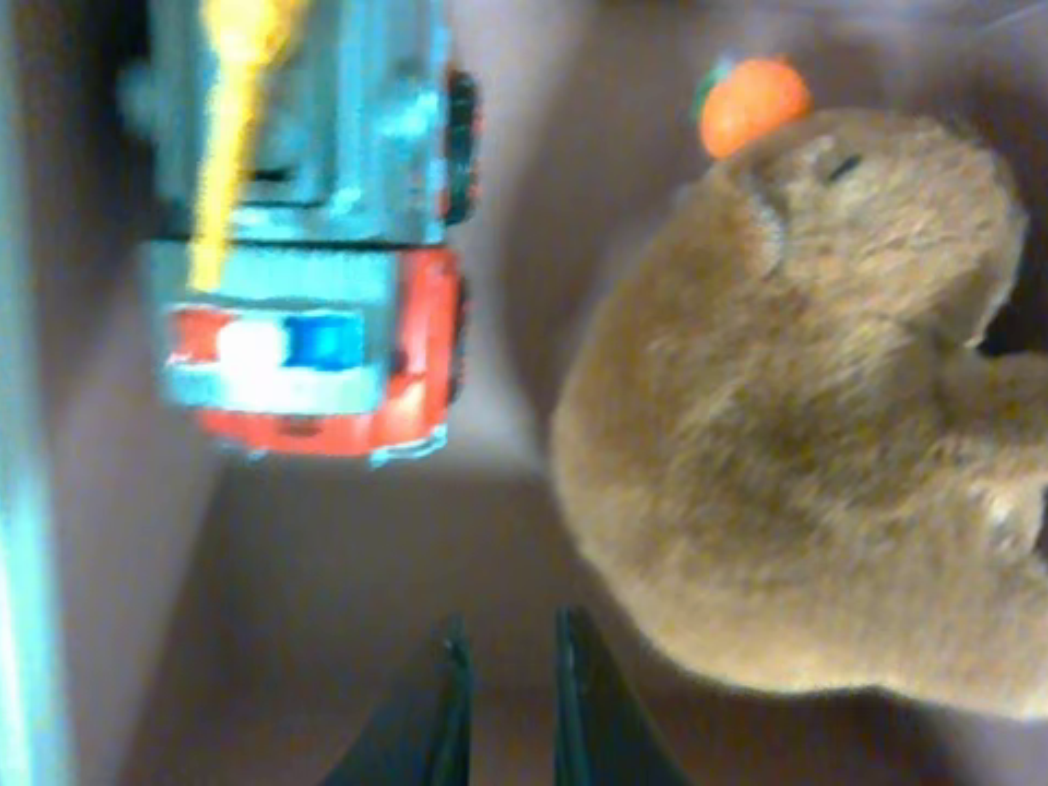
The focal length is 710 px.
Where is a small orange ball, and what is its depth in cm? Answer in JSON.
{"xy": [758, 99], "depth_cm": 16.4}
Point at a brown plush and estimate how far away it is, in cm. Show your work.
Position in the image: (808, 457)
Endpoints: (773, 690), (955, 129)
Apparent span = √((955 - 773)² + (690 - 129)²) = 590 px
Actual span ≈ 10.6 cm
Depth = focal length · actual span / apparent span = 710 · 10.6 / 590 = 12.8 cm
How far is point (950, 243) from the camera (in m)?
0.125
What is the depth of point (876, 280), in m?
0.125
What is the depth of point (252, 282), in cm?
12.3
